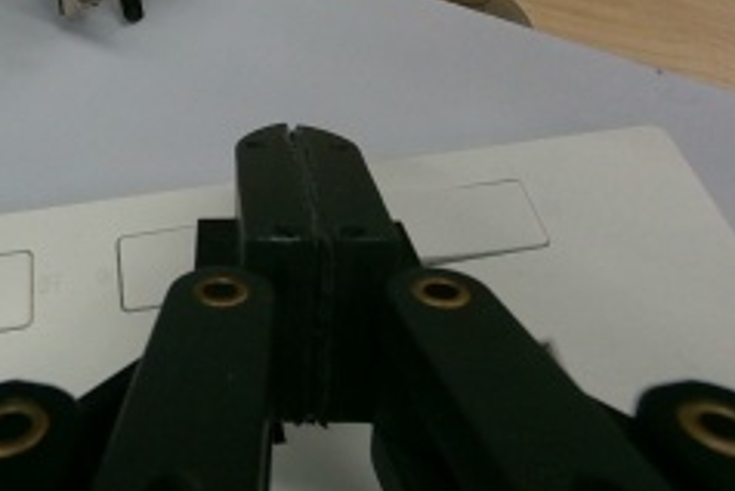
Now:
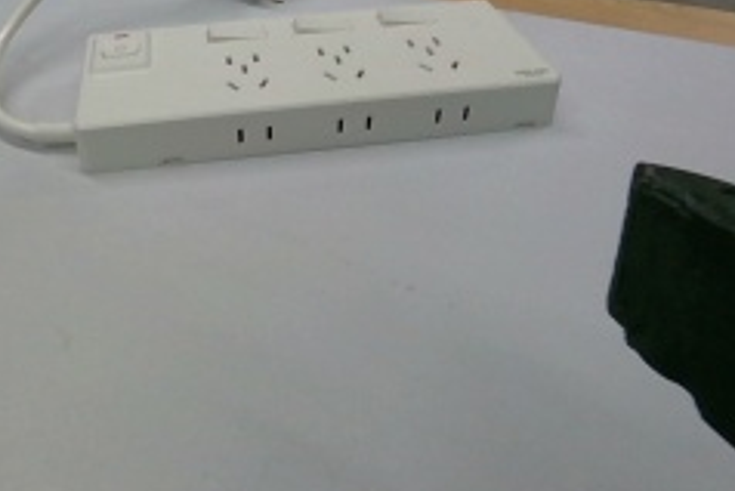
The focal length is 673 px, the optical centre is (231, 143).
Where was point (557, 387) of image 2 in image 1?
out of view
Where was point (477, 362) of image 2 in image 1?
out of view
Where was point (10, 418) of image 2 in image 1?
out of view
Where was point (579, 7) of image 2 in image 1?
out of view
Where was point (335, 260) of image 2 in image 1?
out of view
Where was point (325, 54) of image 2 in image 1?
hidden
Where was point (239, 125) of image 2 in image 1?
out of view
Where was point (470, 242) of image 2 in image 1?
out of view
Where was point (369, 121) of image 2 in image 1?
out of view
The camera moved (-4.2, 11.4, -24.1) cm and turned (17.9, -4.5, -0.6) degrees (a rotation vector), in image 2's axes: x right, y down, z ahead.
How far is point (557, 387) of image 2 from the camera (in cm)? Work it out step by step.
Match in image 1: out of view, so can't triangulate
Depth ≈ 19.8 cm
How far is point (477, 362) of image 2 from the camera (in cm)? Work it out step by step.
Match in image 1: out of view, so can't triangulate
Depth ≈ 20.7 cm
